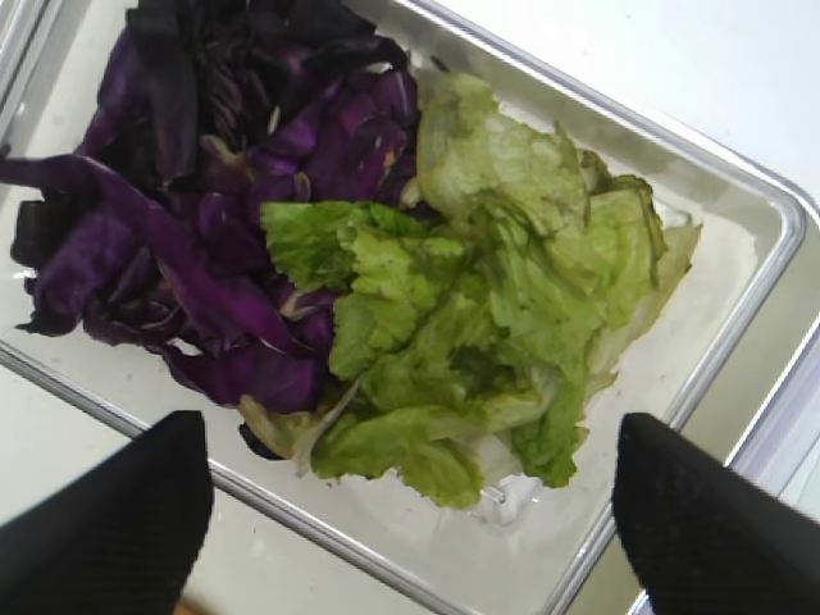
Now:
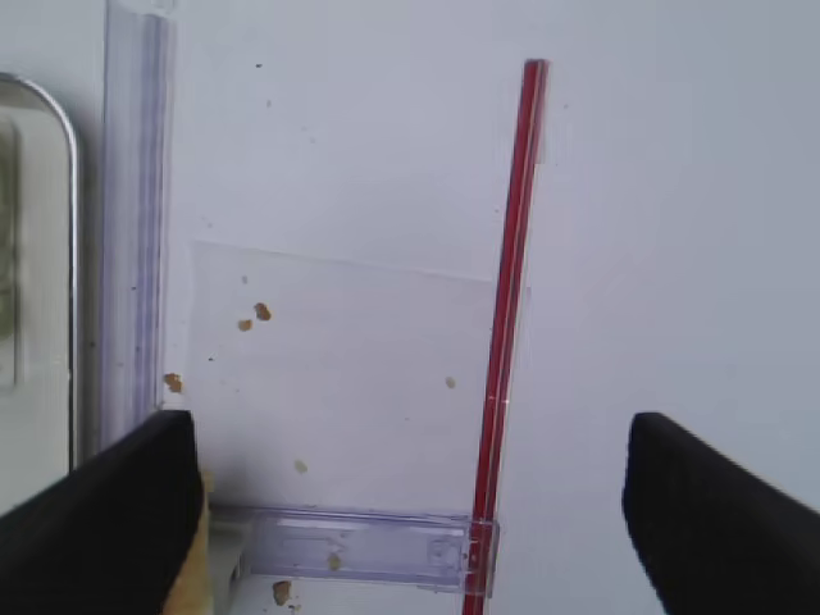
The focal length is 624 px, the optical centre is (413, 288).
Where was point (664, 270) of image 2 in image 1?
out of view
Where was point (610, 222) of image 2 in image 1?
out of view
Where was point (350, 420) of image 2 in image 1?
out of view
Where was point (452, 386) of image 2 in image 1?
out of view
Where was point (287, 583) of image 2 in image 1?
out of view
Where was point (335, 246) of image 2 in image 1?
out of view
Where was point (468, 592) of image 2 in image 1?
out of view
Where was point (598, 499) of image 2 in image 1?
out of view
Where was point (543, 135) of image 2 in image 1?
out of view
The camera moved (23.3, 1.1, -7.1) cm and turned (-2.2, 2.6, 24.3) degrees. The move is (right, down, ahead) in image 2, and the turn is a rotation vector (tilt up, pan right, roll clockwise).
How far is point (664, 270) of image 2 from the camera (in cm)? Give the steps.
In image 1: out of view, so can't triangulate
Depth: about 29.0 cm
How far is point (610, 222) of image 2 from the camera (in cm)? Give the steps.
In image 1: out of view, so can't triangulate
Depth: about 28.6 cm
